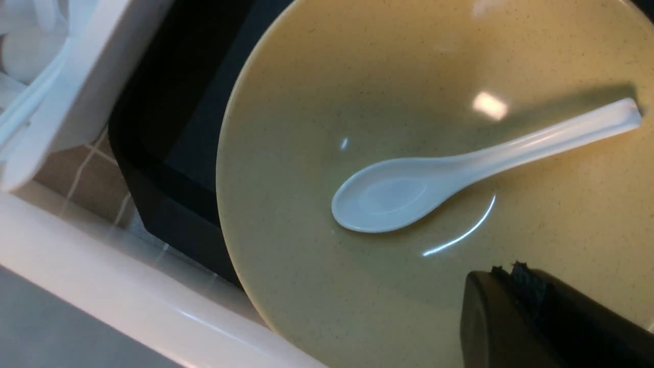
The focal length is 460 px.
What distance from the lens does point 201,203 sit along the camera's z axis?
0.296 metres

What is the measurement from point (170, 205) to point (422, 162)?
15.8 cm

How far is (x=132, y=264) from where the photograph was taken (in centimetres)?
17.4

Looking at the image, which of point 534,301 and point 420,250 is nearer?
point 534,301

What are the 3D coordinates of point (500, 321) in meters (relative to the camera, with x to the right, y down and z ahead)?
(0.034, 0.026, 0.092)

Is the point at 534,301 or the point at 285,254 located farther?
the point at 285,254

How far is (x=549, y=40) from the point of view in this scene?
241mm

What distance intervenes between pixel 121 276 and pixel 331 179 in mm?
138

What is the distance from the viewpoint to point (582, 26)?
0.230 meters

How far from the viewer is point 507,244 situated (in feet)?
0.884

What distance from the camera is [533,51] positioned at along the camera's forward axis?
248 mm

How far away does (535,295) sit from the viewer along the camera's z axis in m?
0.102

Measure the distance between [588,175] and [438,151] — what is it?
81 millimetres

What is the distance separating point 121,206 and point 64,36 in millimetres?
116

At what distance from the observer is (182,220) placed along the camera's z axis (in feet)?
0.962

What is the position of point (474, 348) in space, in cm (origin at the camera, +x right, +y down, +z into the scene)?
(3.3, 3.6, 10.4)

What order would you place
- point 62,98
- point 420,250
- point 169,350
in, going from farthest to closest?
point 420,250
point 62,98
point 169,350

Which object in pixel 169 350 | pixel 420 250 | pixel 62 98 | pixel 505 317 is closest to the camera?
pixel 505 317

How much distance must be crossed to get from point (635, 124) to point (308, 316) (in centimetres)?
18.5

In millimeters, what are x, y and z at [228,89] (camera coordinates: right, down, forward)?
(-68, -68, 314)

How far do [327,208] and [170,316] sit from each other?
125mm

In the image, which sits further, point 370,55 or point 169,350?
point 370,55

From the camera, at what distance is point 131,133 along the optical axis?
0.313 meters
